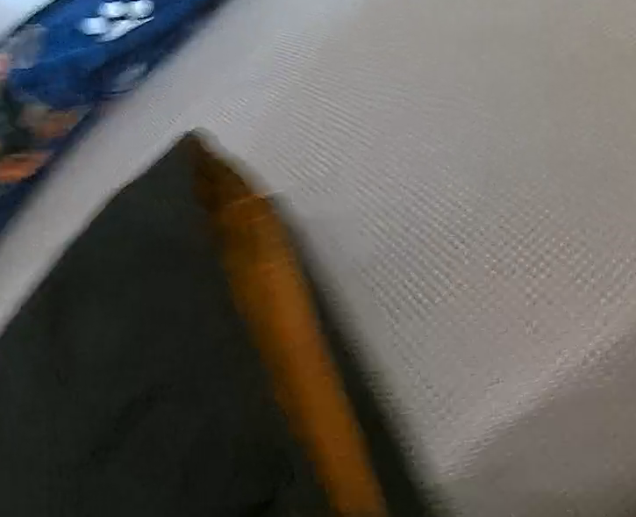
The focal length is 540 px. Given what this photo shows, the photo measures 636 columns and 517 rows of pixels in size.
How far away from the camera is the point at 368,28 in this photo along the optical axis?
13.88 inches

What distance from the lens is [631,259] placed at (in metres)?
0.162

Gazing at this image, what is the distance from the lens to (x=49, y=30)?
0.530 m

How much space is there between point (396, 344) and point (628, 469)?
3.57 inches

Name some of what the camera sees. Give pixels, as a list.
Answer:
- orange-brown strip [294, 362]

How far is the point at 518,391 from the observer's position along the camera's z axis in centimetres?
15.6

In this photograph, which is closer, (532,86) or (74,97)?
(532,86)

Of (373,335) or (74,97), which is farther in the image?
(74,97)

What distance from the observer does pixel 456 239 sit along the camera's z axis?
0.670 feet

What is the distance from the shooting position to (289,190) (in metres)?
0.279

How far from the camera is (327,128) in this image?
0.976 ft

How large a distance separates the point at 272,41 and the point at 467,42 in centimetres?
19.2

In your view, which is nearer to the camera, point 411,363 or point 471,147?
point 411,363

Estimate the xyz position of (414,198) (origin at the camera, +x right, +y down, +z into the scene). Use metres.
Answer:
(0.041, -0.026, 0.229)

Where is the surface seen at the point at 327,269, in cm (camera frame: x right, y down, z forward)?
(0.4, 0.5, 23.0)

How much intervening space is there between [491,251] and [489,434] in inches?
2.76

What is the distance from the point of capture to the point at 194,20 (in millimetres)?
574

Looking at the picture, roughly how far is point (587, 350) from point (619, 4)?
217 millimetres
